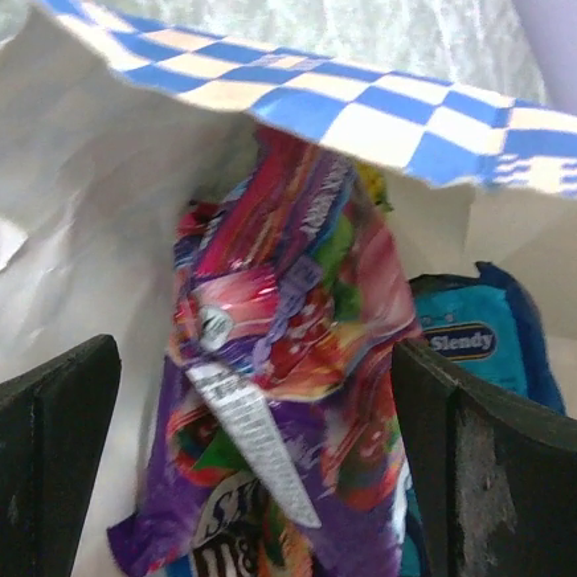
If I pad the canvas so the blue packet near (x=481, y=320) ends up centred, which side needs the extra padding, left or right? right
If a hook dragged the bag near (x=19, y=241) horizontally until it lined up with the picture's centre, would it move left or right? right
